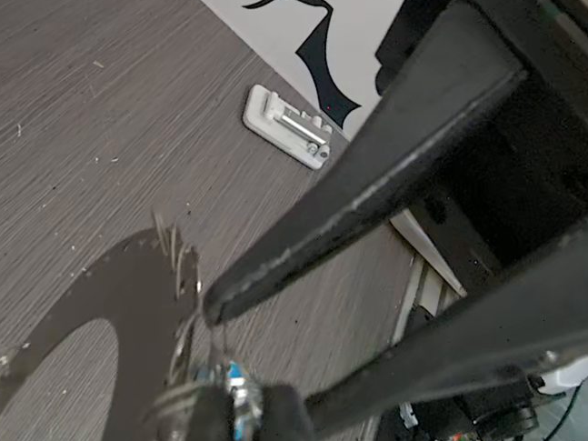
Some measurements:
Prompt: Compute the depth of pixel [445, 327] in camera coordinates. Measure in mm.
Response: 117

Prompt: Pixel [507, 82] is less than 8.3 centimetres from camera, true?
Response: nope

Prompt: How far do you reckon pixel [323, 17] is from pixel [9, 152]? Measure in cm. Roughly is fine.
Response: 44

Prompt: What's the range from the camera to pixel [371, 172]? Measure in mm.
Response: 121

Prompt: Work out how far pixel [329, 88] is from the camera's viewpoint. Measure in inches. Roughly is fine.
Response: 33

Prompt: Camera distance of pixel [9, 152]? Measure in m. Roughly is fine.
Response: 0.50

